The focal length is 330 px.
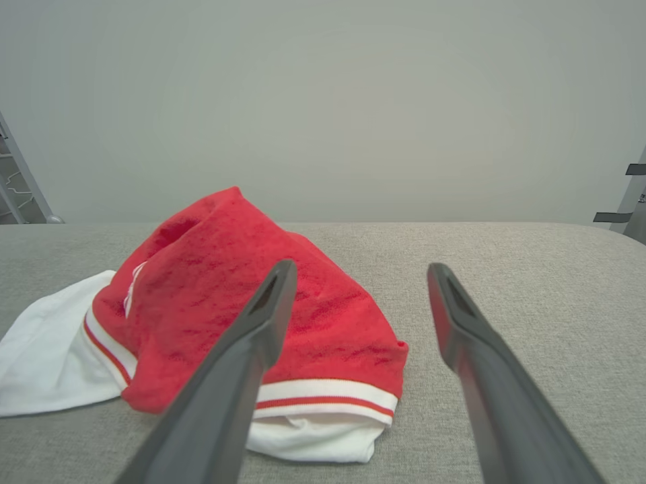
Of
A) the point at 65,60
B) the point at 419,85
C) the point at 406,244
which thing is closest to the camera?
the point at 406,244

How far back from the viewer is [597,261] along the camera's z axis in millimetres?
314

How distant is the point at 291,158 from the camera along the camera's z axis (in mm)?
560

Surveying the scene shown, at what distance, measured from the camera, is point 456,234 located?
1.191 feet

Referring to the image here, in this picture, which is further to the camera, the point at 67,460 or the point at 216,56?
the point at 216,56

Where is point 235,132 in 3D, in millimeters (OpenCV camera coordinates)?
(-144, -180, 555)

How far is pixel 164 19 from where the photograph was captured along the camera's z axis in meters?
0.482

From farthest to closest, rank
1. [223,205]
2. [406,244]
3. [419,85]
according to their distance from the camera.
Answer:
[419,85] → [406,244] → [223,205]

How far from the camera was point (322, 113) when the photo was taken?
1.672ft

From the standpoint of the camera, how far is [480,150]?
0.492 meters

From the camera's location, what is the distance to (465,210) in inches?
21.68

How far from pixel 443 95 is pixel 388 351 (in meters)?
0.418

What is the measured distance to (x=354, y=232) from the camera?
37.1 centimetres

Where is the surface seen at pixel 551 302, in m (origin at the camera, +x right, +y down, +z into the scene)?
(0.194, 0.051, 0.264)

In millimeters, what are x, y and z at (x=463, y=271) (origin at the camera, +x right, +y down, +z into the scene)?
(133, 28, 303)

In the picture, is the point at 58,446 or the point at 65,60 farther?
the point at 65,60

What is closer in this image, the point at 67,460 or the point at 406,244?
the point at 67,460

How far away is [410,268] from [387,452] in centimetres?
17.0

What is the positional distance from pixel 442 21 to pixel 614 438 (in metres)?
0.470

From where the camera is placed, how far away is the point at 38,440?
18.8 cm

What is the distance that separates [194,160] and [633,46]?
0.674 metres

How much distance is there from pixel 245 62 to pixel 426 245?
38.0cm

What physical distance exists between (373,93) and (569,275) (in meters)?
0.351
